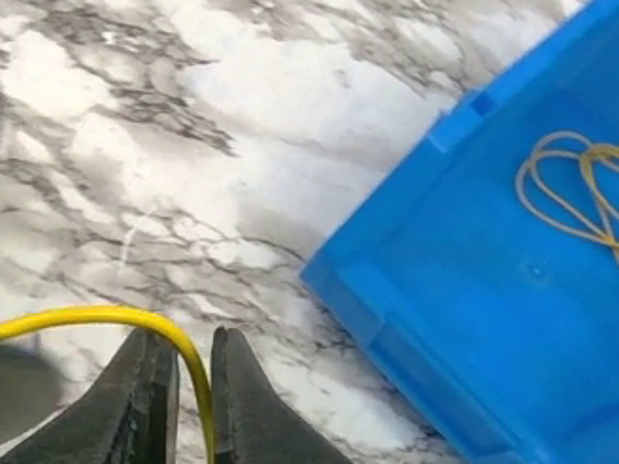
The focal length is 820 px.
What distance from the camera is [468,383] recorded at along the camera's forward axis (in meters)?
0.337

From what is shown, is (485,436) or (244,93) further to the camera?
(244,93)

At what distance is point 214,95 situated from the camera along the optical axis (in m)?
0.427

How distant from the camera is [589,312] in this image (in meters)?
0.433

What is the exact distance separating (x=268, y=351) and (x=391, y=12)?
225 millimetres

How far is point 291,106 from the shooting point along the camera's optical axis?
0.438 m

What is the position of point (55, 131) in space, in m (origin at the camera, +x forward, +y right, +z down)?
(0.392, -0.125, -0.049)

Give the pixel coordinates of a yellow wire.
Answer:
(80, 319)

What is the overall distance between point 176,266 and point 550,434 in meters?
0.193

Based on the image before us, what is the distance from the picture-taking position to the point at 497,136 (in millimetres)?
461

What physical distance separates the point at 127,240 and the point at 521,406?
0.664 ft

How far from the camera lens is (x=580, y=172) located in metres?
0.468

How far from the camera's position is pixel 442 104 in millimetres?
469

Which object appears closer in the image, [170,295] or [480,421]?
[480,421]

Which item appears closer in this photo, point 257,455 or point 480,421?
point 257,455

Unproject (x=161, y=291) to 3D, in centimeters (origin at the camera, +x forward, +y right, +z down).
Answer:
(37.3, -6.9, 2.7)

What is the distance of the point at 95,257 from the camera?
370 millimetres

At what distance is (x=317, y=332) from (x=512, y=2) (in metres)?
0.260
